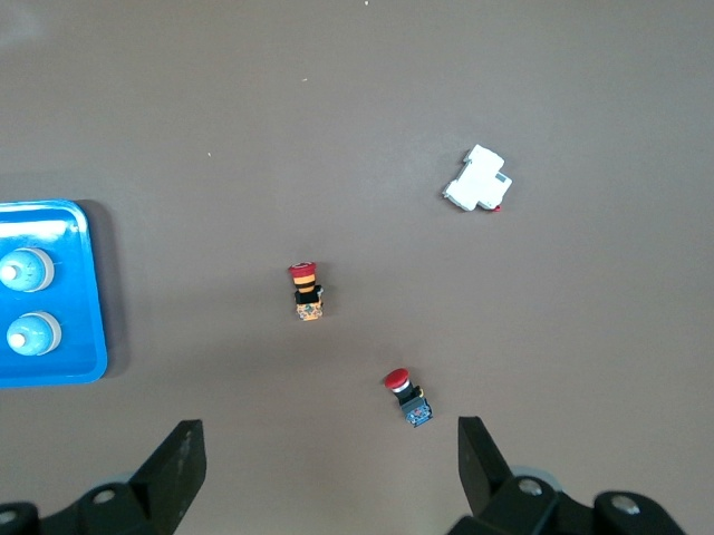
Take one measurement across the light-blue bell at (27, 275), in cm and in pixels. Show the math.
Physical size ≈ 6.1 cm
Opposite edges: (27, 247), (27, 291)
Apparent size = 291 - 247 = 44 px
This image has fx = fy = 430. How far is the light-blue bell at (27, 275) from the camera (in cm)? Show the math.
Depth = focal length · physical size / apparent size = 430 · 6.1 / 44 = 59.6 cm
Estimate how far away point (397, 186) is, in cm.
59.8
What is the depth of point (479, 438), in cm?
13.0
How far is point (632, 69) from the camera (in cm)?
56.7
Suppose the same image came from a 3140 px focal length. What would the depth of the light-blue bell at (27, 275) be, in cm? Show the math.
Depth = focal length · physical size / apparent size = 3140 · 6.1 / 44 = 435.3 cm
